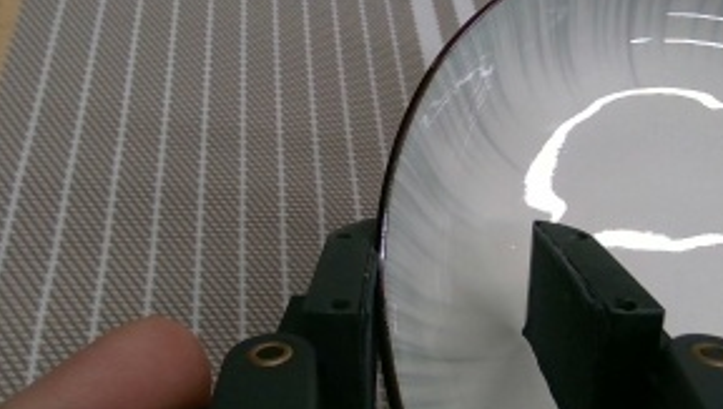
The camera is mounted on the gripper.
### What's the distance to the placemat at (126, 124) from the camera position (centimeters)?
18.9 centimeters.

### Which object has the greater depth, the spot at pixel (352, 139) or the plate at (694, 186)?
The spot at pixel (352, 139).

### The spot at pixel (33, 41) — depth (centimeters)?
19.9 centimeters.

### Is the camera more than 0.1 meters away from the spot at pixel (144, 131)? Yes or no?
Yes.

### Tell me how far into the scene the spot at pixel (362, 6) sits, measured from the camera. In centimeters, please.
25.0 centimeters.

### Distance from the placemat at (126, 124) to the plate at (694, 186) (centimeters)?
18.5 centimeters.

